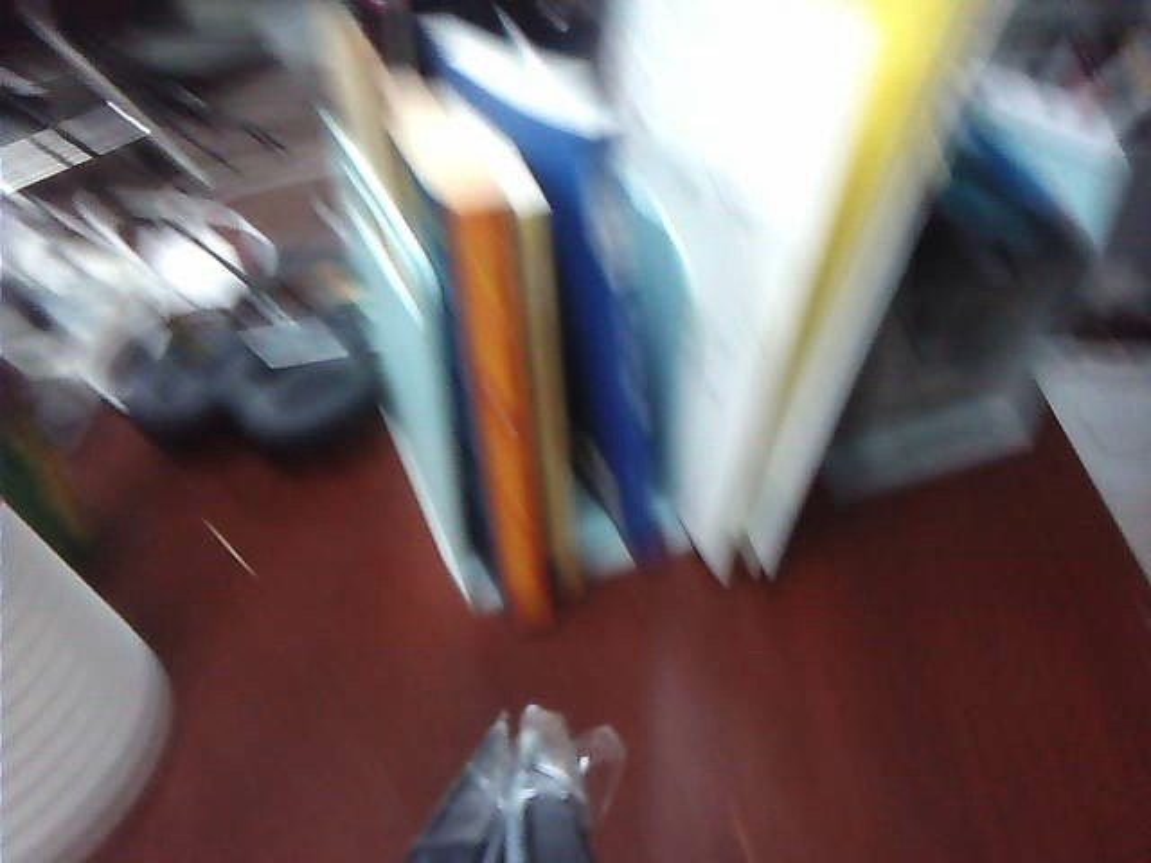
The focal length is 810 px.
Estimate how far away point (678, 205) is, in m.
0.36
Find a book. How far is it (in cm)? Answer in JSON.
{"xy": [454, 202], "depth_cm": 27.4}
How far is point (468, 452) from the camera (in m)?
0.35
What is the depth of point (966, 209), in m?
0.41
